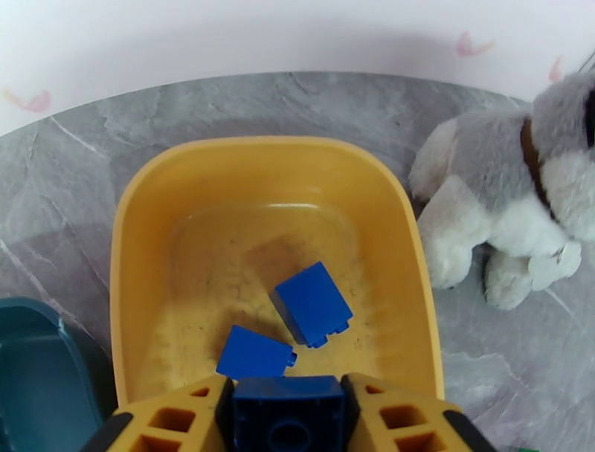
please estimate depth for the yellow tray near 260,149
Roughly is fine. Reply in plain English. Approximately 171 mm.
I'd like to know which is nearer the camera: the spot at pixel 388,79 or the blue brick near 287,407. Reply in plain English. The closer one is the blue brick near 287,407.
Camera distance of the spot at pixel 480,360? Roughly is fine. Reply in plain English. Looks like 212 mm.
